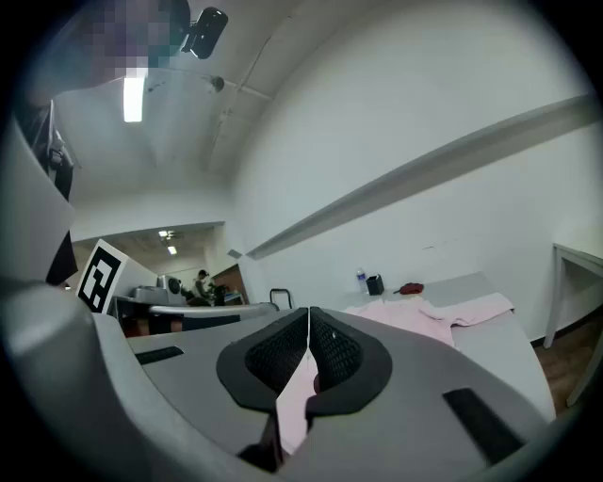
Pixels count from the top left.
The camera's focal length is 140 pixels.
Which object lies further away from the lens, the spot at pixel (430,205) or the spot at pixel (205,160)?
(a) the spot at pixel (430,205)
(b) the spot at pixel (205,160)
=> (b) the spot at pixel (205,160)
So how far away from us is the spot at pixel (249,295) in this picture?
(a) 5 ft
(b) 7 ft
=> (b) 7 ft
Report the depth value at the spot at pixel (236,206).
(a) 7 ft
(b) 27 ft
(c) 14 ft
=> (a) 7 ft
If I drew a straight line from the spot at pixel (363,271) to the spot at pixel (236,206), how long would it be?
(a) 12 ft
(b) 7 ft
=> (b) 7 ft
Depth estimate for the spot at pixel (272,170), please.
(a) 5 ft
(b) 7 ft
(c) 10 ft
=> (a) 5 ft
